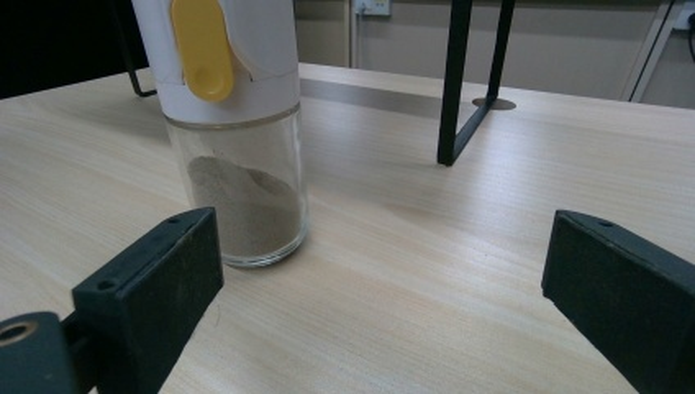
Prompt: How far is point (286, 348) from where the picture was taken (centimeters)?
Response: 16.3 centimeters.

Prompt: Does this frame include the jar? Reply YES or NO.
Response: YES.

